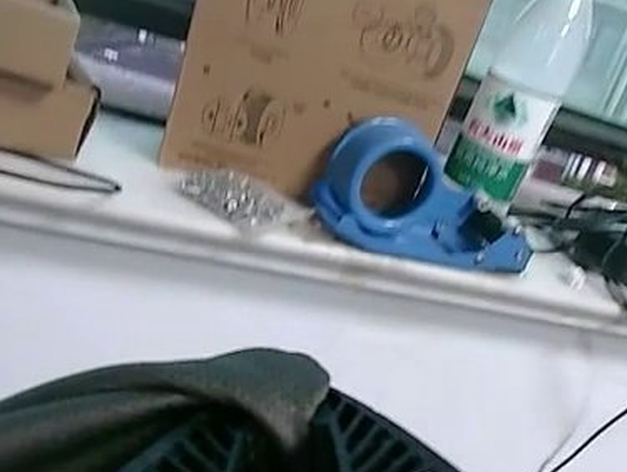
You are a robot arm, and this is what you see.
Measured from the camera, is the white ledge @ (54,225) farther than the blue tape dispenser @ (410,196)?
no
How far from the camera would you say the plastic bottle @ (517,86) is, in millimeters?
Its depth is about 587 mm.
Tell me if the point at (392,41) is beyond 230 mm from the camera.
yes
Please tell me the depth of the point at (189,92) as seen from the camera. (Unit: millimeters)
It's 529 mm away.
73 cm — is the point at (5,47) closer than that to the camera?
yes
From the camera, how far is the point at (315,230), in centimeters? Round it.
Maybe 54 cm.
